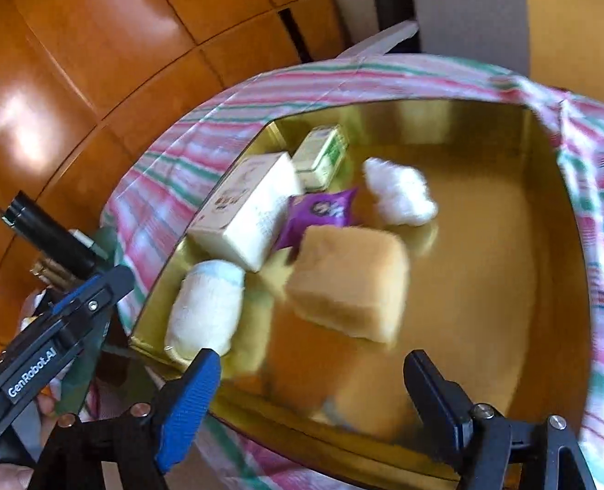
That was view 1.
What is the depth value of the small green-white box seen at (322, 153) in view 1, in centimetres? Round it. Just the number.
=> 26
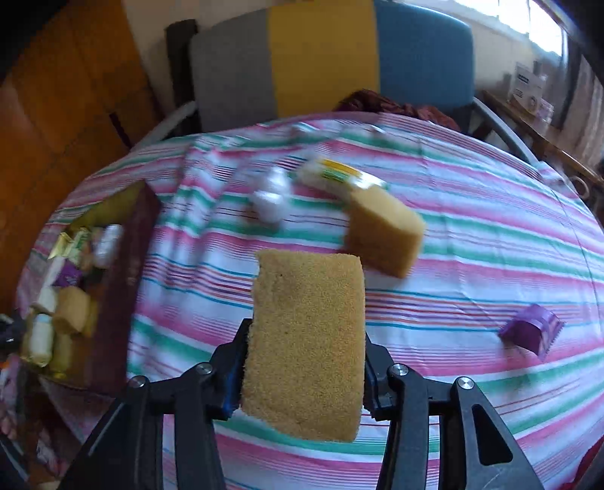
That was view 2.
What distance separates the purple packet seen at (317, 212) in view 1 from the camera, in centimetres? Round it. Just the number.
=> 21
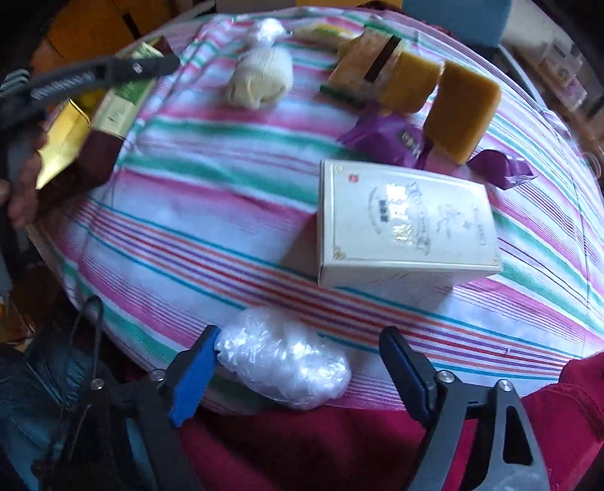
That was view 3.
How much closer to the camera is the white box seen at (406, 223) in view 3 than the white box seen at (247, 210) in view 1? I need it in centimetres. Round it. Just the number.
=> 12
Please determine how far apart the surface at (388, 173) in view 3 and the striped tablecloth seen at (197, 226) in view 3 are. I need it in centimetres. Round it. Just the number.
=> 13
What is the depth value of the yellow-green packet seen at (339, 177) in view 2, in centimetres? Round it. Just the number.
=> 24
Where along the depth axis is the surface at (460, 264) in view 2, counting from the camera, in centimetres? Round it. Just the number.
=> 19
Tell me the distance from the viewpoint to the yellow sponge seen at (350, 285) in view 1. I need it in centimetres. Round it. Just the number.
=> 15
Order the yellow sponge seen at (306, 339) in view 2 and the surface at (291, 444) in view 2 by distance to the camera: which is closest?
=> yellow sponge seen at (306, 339) in view 2
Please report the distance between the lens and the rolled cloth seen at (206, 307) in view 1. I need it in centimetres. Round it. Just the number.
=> 18
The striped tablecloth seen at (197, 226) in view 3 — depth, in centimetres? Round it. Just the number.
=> 15
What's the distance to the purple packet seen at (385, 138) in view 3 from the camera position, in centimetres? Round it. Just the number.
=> 14
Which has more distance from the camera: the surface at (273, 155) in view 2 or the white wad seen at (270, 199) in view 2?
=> surface at (273, 155) in view 2
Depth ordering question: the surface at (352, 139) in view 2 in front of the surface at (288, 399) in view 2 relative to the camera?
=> No
